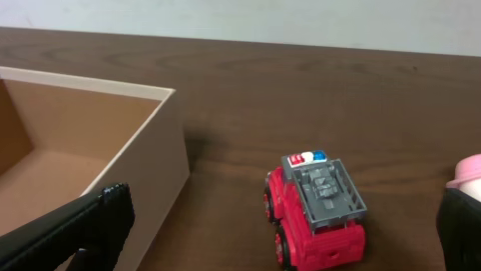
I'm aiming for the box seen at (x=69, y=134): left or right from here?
left
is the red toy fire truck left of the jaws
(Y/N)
N.
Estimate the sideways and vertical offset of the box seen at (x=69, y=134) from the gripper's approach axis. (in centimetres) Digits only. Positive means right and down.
-22.1, 10.7
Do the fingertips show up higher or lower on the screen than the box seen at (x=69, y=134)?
Lower.
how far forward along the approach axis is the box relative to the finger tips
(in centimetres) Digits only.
21.3
